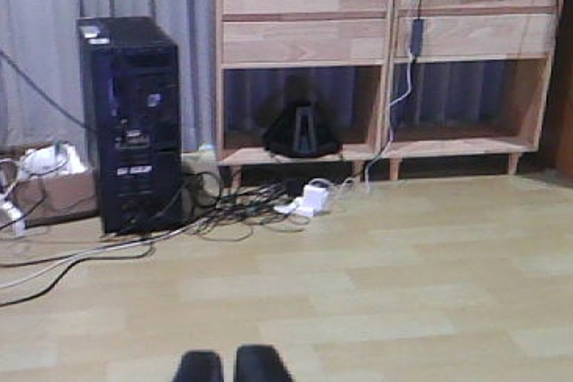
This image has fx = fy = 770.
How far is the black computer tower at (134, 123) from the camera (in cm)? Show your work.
Real size ≈ 25.3 cm
Opposite edges: (92, 127), (179, 120)
Size in the image = √((179 − 92)² + (127 − 120)²) = 87 px
Distance from the camera = focal length × real size / size in the image = 770 × 25.3 / 87 = 223.9 cm
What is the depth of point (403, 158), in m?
2.953
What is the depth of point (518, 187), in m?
2.744
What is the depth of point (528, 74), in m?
2.803
